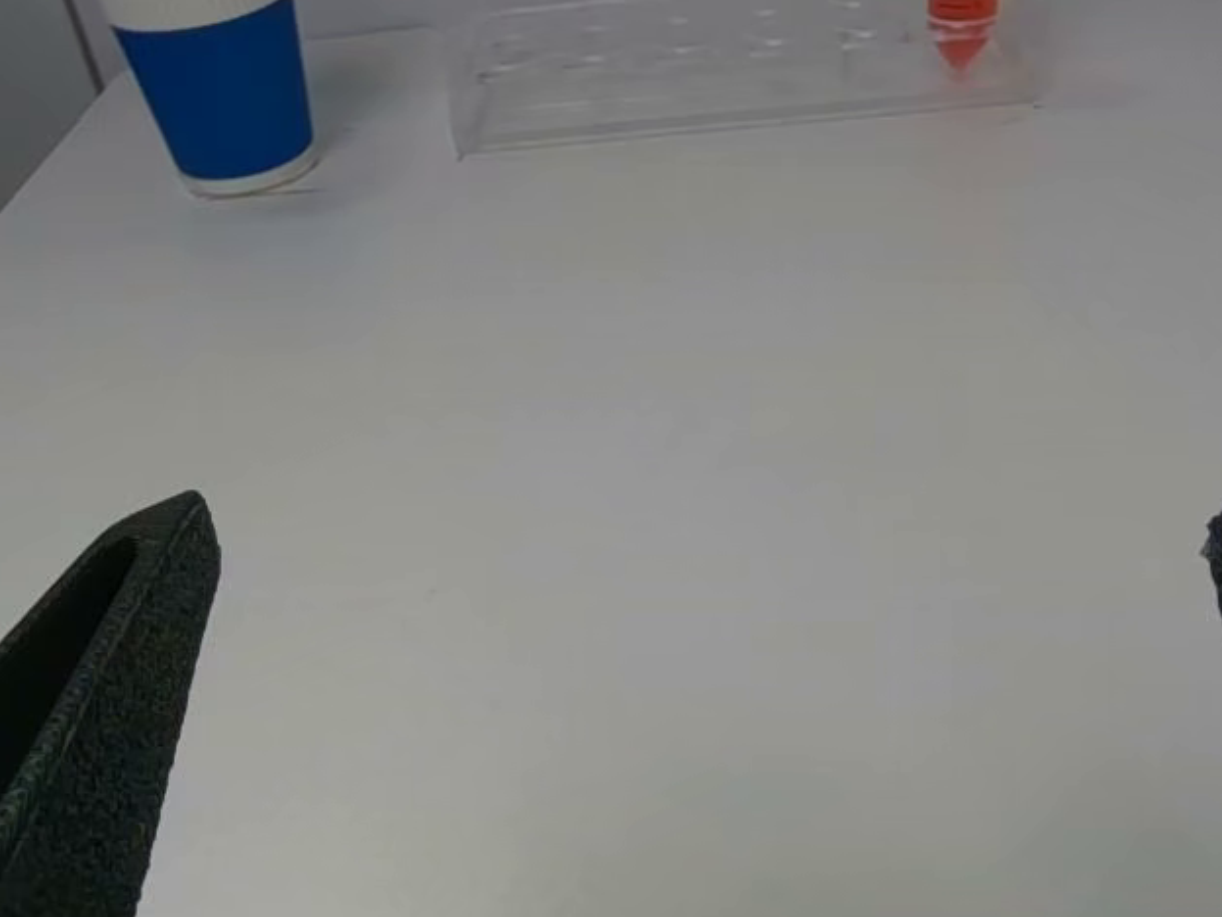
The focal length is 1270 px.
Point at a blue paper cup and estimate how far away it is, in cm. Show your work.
Location: (202, 12)
Edges: (133, 66), (300, 46)
Apparent size = √((300 - 133)² + (66 - 46)²) = 168 px
Real size ≈ 6.5 cm
Distance = focal length · real size / apparent size = 1270 · 6.5 / 168 = 49.1 cm
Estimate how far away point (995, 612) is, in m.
0.296
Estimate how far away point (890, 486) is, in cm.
33.6
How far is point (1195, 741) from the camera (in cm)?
26.2
